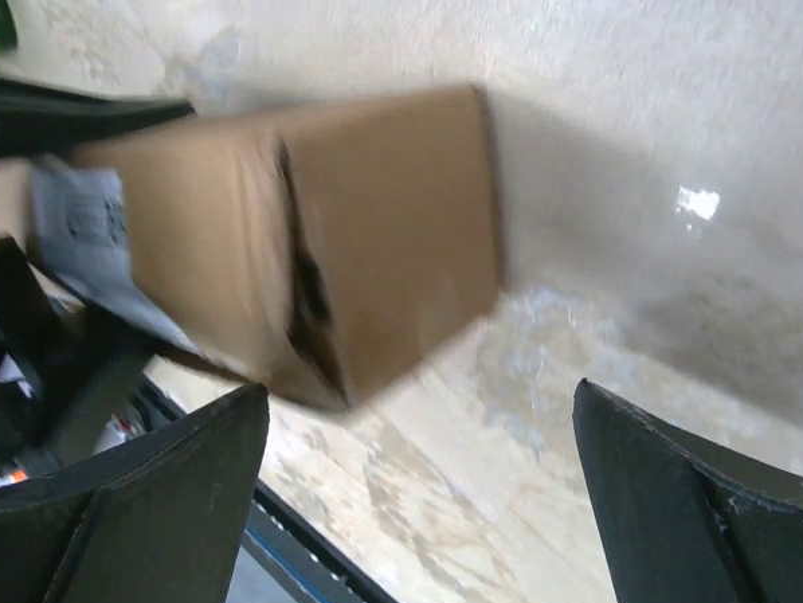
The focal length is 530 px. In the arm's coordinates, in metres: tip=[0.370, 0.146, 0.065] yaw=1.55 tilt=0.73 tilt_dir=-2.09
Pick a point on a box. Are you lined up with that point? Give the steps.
Box: pixel (314, 242)
Spot straight below the gripper: (514, 317)
Gap right in the picture ≈ -0.010 m
Gap up in the picture ≈ 0.050 m
Picture right, in the arm's axes = (cos(yaw), sin(yaw)) = (cos(1.55), sin(1.55)) = (0.021, 1.000)
Picture up, in the arm's axes = (-sin(yaw), cos(yaw)) = (-1.000, 0.021)
Move = gap right * picture right + gap up * picture up = -0.010 * (0.021, 1.000) + 0.050 * (-1.000, 0.021) = (-0.050, -0.009) m
Goal = tip + move = (0.370, 0.146) + (-0.050, -0.009) = (0.320, 0.137) m
Length of the move = sqrt((-0.050)^2 + (-0.009)^2) = 0.051 m
Lined up (within 0.02 m)? 0.051 >= 0.02, so no
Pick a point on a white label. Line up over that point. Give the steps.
White label: pixel (79, 218)
Spot straight below the gripper: (514, 317)
Gap right in the picture ≈ -0.114 m
Gap up in the picture ≈ 0.036 m
Picture right, in the arm's axes = (cos(yaw), sin(yaw)) = (cos(1.55), sin(1.55)) = (0.021, 1.000)
Picture up, in the arm's axes = (-sin(yaw), cos(yaw)) = (-1.000, 0.021)
Move = gap right * picture right + gap up * picture up = -0.114 * (0.021, 1.000) + 0.036 * (-1.000, 0.021) = (-0.038, -0.113) m
Goal = tip + move = (0.370, 0.146) + (-0.038, -0.113) = (0.332, 0.033) m
Length of the move = sqrt((-0.038)^2 + (-0.113)^2) = 0.119 m
Lined up to begin with (within 0.02 m)? 0.119 >= 0.02, so no
